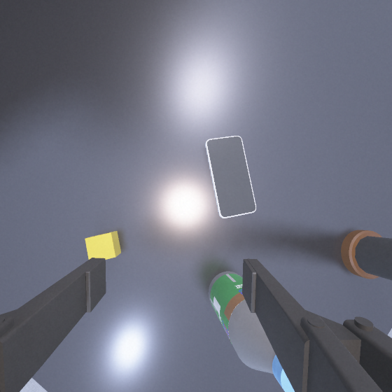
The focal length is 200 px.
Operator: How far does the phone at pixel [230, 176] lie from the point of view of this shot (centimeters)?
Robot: roughly 35.9 centimetres
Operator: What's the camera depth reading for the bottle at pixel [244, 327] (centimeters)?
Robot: roughly 20.7 centimetres
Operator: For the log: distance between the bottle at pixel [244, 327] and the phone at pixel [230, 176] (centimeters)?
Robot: roughly 23.1 centimetres
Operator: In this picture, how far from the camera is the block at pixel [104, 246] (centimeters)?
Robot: roughly 28.9 centimetres
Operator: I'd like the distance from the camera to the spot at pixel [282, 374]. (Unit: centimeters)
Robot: roughly 16.0 centimetres
